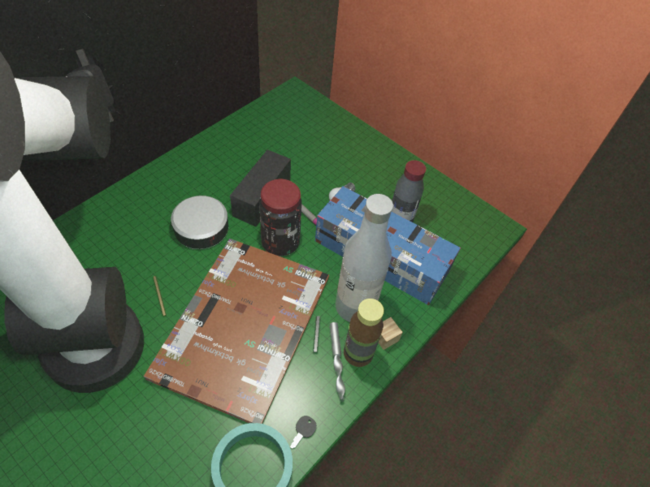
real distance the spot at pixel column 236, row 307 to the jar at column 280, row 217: 14.3 cm
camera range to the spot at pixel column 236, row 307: 74.8 cm
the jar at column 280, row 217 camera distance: 73.5 cm
